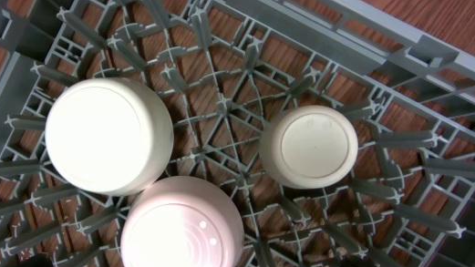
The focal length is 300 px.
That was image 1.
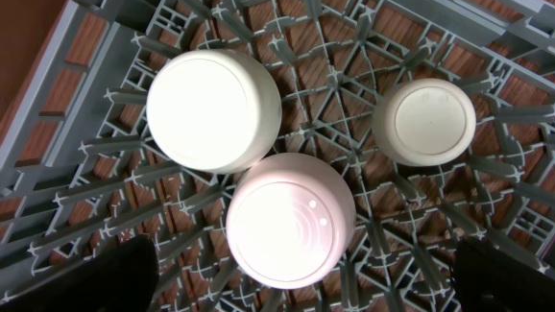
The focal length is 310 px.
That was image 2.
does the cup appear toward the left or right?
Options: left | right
right

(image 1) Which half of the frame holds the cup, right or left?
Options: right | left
right

